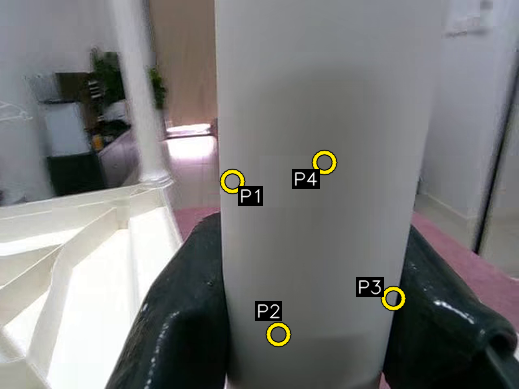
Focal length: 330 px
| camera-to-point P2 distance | 5.8 centimeters |
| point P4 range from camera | 5.1 centimeters |
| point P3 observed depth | 6.1 centimeters |
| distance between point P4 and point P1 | 1.6 centimeters |
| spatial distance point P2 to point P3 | 2.2 centimeters |
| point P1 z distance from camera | 5.6 centimeters |
